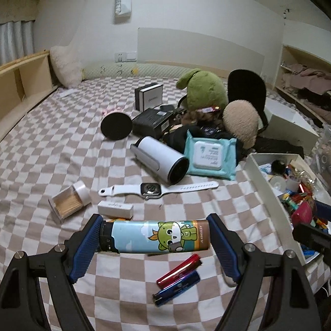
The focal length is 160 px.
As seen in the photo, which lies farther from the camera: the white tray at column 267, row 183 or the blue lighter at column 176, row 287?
The white tray, by depth.

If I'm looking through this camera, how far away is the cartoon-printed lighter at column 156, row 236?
3.9 inches or so.

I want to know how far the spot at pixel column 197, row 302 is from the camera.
About 6.5 inches.

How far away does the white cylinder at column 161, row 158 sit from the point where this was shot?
Estimated at 12.8 inches.

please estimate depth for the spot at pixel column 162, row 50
It's about 39.0 inches away.

